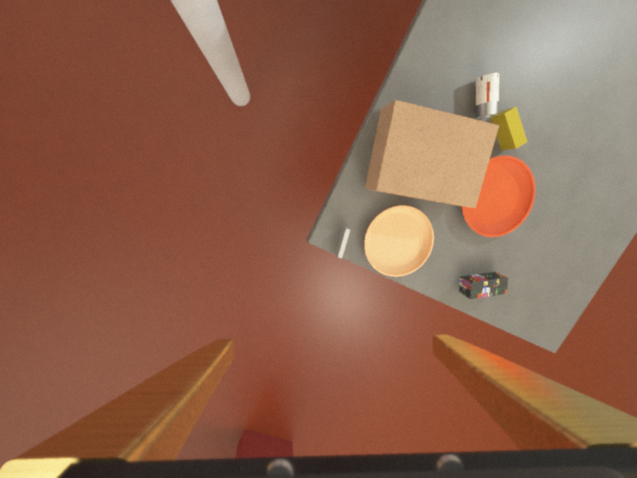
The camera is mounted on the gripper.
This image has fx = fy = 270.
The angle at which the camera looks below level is 75°.
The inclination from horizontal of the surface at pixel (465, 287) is 90°.
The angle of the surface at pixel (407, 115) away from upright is 90°.
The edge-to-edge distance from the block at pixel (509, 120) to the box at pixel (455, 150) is 3.8 cm.
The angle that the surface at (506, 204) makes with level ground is 0°.
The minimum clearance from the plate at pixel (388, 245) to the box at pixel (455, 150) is 1.6 cm.
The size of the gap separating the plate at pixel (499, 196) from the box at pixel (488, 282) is 7.9 cm.
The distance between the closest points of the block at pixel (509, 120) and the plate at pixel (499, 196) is 1.1 cm.
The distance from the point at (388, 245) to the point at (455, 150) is 18.9 cm.
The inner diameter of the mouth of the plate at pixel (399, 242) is 12.7 cm.
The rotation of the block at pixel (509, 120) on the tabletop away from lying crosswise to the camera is 60°.
